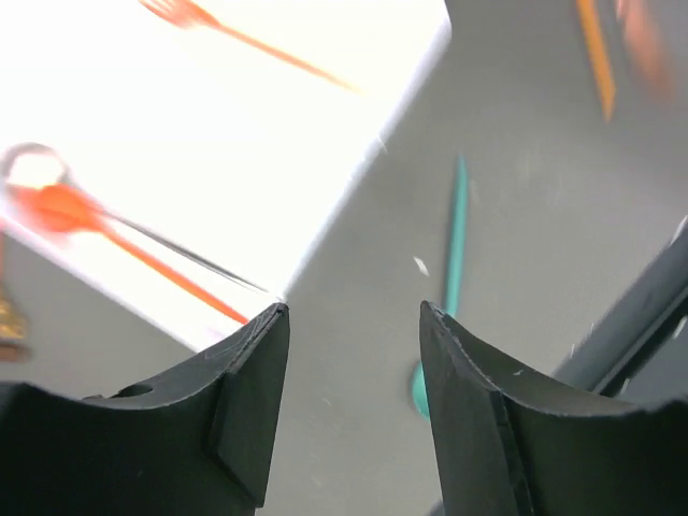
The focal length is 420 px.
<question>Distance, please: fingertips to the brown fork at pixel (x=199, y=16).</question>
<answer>0.273 metres</answer>
